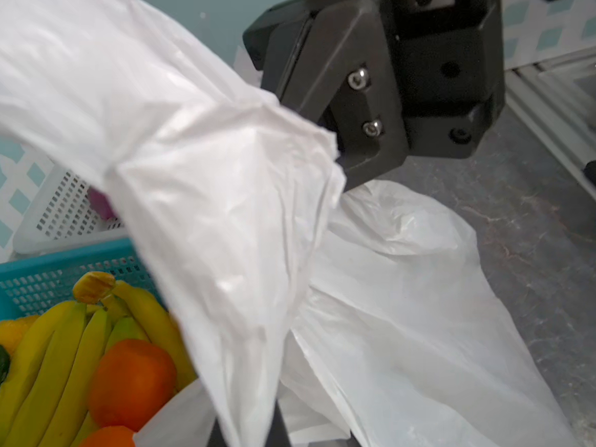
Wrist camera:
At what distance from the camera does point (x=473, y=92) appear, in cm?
13.8 centimeters

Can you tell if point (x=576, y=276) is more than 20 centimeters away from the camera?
Yes

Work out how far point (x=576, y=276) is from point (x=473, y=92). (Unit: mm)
332 millimeters

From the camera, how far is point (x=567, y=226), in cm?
41.8 centimeters

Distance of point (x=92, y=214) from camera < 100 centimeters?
Yes

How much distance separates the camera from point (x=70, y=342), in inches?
13.1 inches

